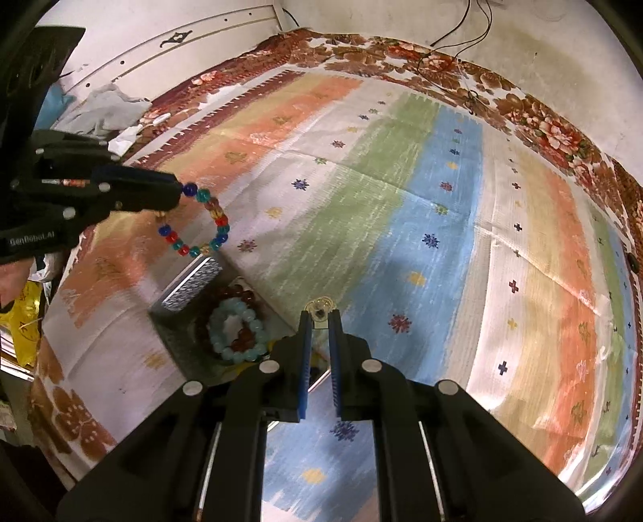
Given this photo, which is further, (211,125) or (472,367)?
(211,125)

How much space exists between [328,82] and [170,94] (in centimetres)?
53.1

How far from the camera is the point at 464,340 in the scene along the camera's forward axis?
0.217 m

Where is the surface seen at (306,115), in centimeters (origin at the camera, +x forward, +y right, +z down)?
(43.7, -3.1, -29.0)

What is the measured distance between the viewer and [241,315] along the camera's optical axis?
224 millimetres

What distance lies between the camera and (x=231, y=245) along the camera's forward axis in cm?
28.2

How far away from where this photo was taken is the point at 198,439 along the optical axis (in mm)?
48

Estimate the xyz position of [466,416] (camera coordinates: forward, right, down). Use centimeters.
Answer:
(5.2, 4.3, 4.6)

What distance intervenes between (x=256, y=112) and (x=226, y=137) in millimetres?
110

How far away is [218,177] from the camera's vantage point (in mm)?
341

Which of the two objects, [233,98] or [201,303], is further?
[233,98]

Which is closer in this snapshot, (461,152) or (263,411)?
(263,411)

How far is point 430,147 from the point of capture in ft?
1.281

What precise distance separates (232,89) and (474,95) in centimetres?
77.4

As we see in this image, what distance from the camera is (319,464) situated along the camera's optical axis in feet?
0.545

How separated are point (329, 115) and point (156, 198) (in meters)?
0.427

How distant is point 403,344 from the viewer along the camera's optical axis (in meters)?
0.220

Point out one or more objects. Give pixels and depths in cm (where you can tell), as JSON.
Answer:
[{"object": "small gold ring", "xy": [319, 307]}, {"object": "yellow bag", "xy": [24, 325]}, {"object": "metal jewelry box", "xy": [188, 289], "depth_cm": 20.4}, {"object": "pale blue bead bracelet", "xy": [237, 331]}]
